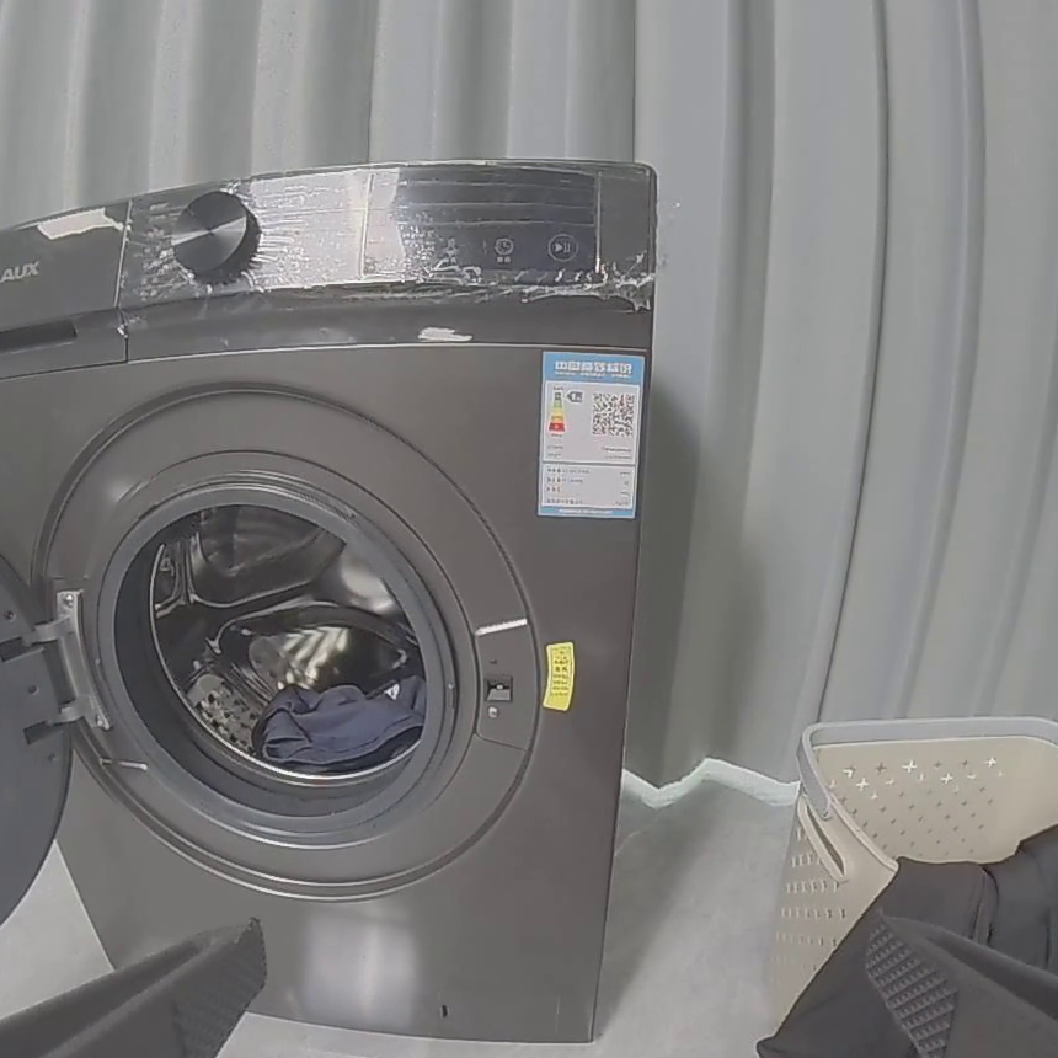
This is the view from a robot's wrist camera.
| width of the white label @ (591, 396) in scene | 6.8 cm |
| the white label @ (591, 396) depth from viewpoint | 41.1 cm |
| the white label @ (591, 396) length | 10.8 cm |
